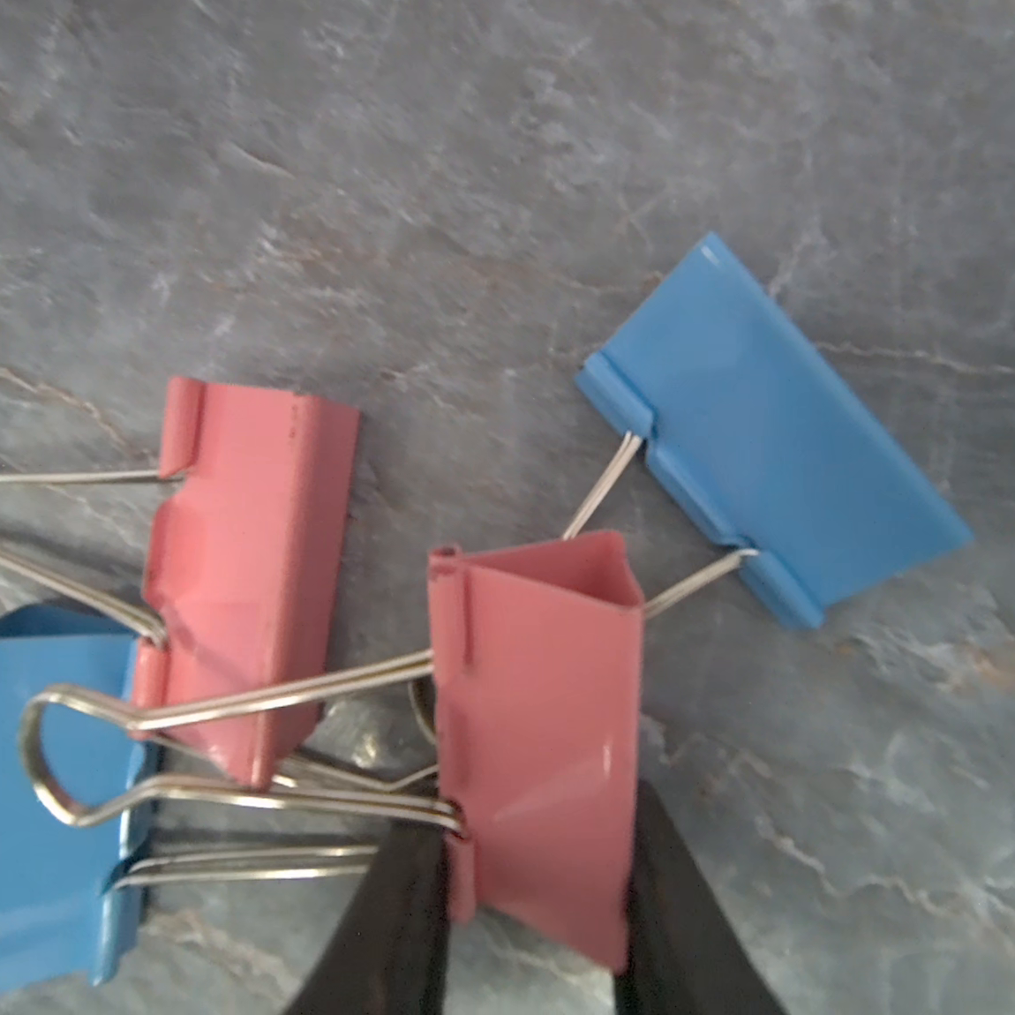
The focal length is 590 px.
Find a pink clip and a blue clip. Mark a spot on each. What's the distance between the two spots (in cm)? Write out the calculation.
Pink clip: pixel (248, 531), depth ≈ 8.5 cm
Blue clip: pixel (771, 454), depth ≈ 8.3 cm
Difference across the image ≈ 7.4 cm
Depth difference = 8.5 - 8.3 = 0.2 cm
Total distance = √(difference across the image² + depth difference²) = √(7.4² + 0.2²) = 7.4 cm
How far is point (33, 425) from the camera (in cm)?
10.1
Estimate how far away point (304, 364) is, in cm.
10.0
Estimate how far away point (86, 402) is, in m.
0.101
